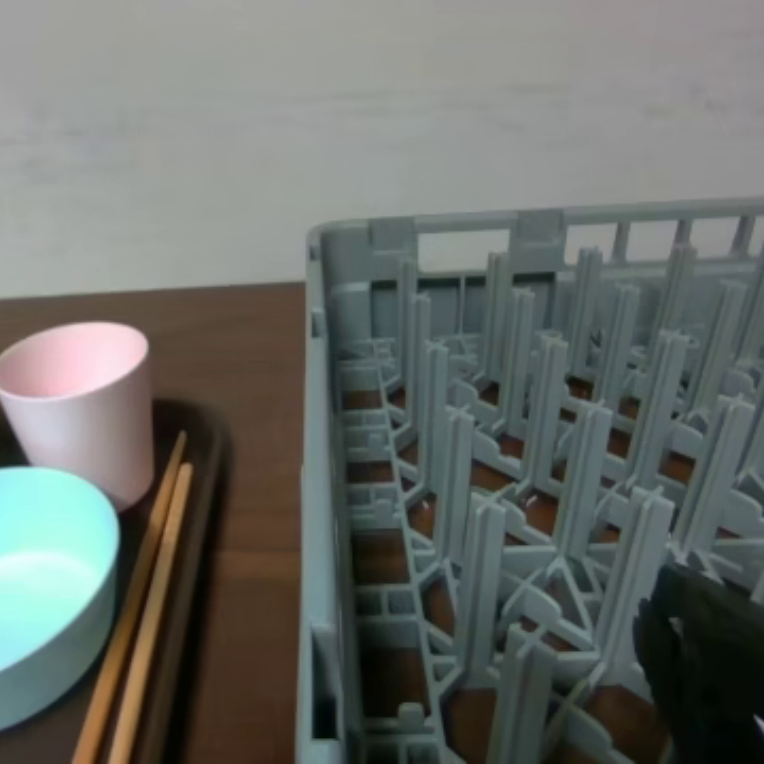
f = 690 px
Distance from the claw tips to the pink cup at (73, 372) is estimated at 0.308 m.
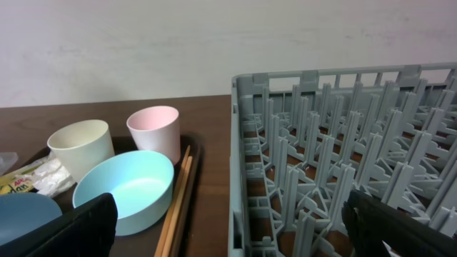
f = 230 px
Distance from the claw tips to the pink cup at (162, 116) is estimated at 0.304 m.
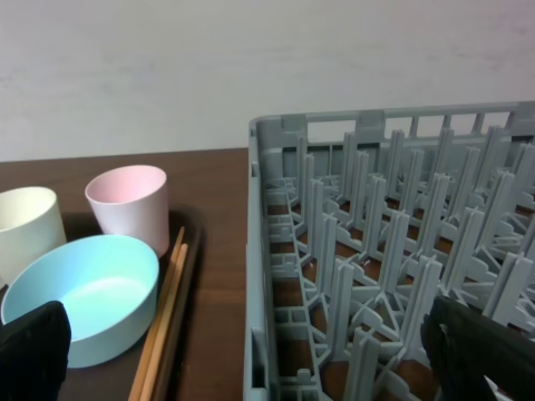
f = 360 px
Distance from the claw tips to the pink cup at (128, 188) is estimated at 0.307 m.
